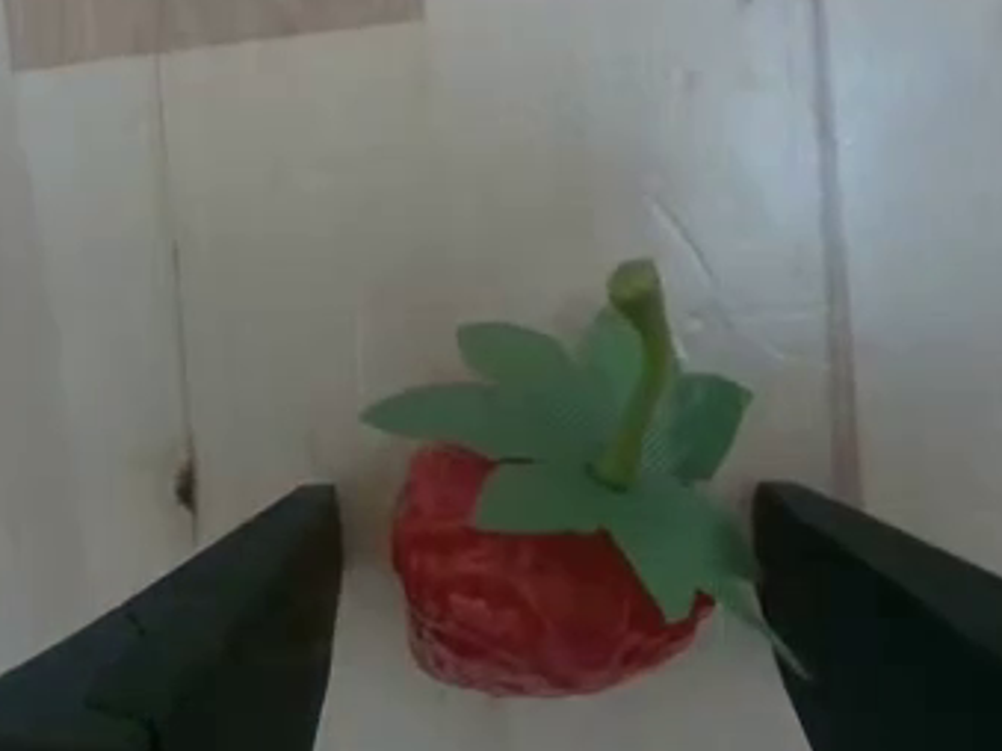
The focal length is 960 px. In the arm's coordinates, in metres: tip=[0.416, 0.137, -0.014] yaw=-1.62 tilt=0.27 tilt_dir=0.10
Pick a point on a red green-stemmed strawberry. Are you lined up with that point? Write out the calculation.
Red green-stemmed strawberry: at (548, 566)
Going straight down, the gripper lands at: (547, 515)
Error right in the picture ≈ -0.001 m
Error up in the picture ≈ -0.001 m
Picture right, in the arm's axes = (cos(yaw), sin(yaw)) = (cos(-1.62), sin(-1.62)) = (-0.049, -0.999)
Picture up, in the arm's axes = (-sin(yaw), cos(yaw)) = (0.999, -0.049)
Move = error right × picture right + error up × picture up = -0.001 × (-0.049, -0.999) + (-0.001) × (0.999, -0.049) = (-0.001, 0.001) m
New position = tip + move = (0.416, 0.137) + (-0.001, 0.001) = (0.415, 0.138) m
Distance to move = √((-0.001)² + 0.001²) = 0.001 m
Lined up (within 0.02 m)? 0.001 < 0.02, so yes
